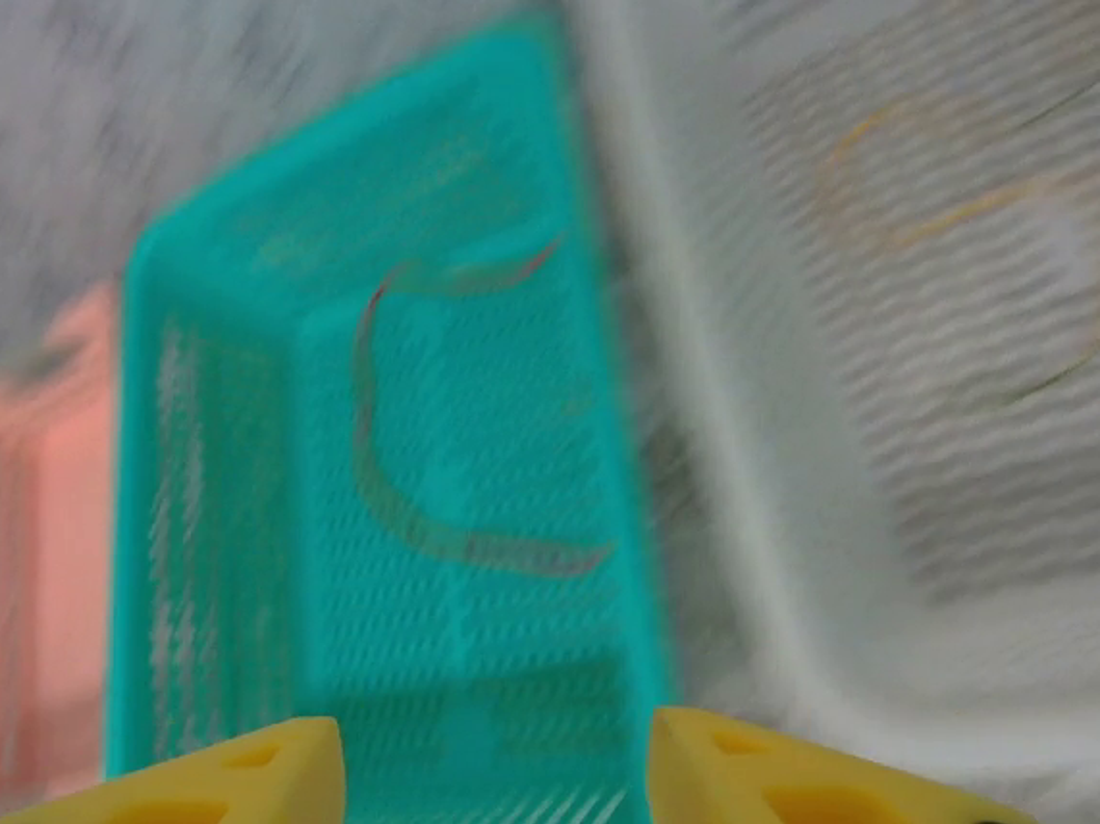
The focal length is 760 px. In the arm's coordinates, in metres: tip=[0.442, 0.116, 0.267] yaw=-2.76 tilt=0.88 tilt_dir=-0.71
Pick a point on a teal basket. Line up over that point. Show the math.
Teal basket: at (494, 694)
Spot straight below the gripper: (802, 712)
Gap right in the image ≈ -0.139 m
Gap up in the image ≈ 0.011 m
Image right, in the arm's axes = (cos(yaw), sin(yaw)) = (cos(-2.76), sin(-2.76)) = (-0.928, -0.372)
Image up, in the arm's axes = (-sin(yaw), cos(yaw)) = (0.372, -0.928)
Move = gap right × image right + gap up × image up = -0.139 × (-0.928, -0.372) + 0.011 × (0.372, -0.928) = (0.133, 0.042) m
New position = tip + move = (0.442, 0.116) + (0.133, 0.042) = (0.575, 0.158) m
Length of the move = √(0.133² + 0.042²) = 0.139 m
Lined up before the move (within 0.02 m)? 0.139 ≥ 0.02, so no
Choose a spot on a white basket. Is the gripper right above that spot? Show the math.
White basket: at (969, 684)
Spot straight below the gripper: (802, 712)
Gap right in the image ≈ 0.059 m
Gap up in the image ≈ 0.008 m
Image right, in the arm's axes = (cos(yaw), sin(yaw)) = (cos(-2.76), sin(-2.76)) = (-0.928, -0.372)
Image up, in the arm's axes = (-sin(yaw), cos(yaw)) = (0.372, -0.928)
Move = gap right × image right + gap up × image up = 0.059 × (-0.928, -0.372) + 0.008 × (0.372, -0.928) = (-0.052, -0.029) m
New position = tip + move = (0.442, 0.116) + (-0.052, -0.029) = (0.390, 0.087) m
Length of the move = √((-0.052)² + (-0.029)²) = 0.060 m
Lined up (within 0.02 m)? 0.060 ≥ 0.02, so no
